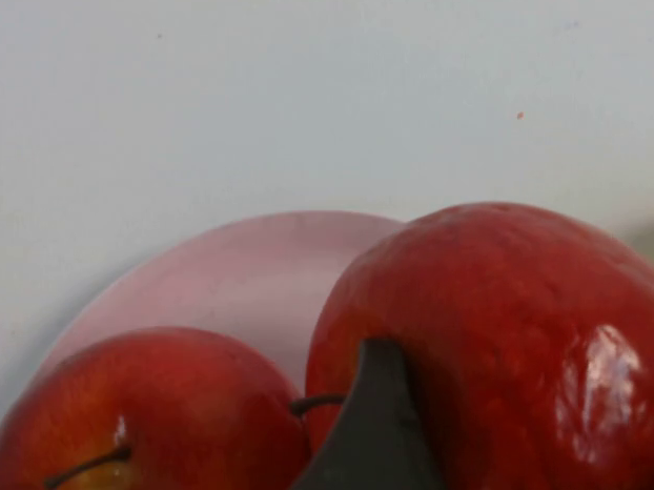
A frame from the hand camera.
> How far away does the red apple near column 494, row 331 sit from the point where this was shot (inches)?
About 4.0 inches
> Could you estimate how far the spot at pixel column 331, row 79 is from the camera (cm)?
About 29.0 centimetres
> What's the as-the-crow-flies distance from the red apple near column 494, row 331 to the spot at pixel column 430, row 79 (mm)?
About 205 millimetres
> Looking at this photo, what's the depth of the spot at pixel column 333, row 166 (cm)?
About 26.5 centimetres
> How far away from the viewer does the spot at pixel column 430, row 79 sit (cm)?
About 28.5 centimetres
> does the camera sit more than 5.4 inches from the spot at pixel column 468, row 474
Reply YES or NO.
NO
